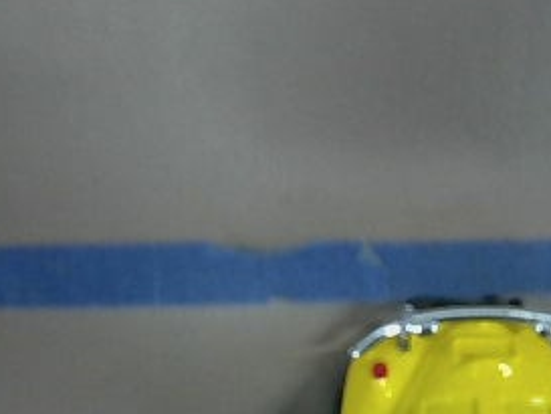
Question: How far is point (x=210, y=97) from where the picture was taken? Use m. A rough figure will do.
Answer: around 0.15 m

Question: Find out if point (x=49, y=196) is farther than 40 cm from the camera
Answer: nope

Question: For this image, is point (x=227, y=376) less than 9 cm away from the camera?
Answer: nope

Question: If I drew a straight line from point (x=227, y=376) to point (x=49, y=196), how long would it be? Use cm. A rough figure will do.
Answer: around 4 cm

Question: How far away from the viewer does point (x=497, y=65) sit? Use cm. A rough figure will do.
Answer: around 15 cm

